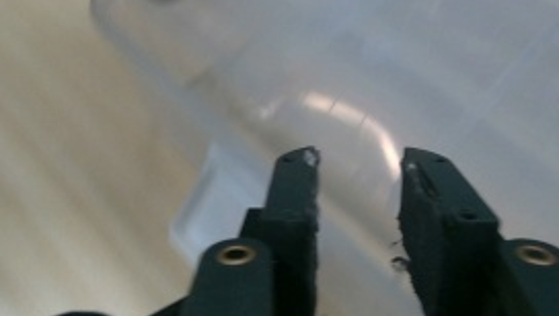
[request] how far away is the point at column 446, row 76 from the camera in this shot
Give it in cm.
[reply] About 28.9 cm
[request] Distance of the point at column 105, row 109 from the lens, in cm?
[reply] About 32.1 cm
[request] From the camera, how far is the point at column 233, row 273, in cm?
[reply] About 6.7 cm
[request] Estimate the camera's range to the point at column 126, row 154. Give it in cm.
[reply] About 30.1 cm
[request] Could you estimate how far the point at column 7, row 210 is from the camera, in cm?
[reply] About 28.4 cm
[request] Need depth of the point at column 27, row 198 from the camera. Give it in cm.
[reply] About 28.8 cm
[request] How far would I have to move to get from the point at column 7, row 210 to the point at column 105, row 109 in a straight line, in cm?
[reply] About 8.7 cm
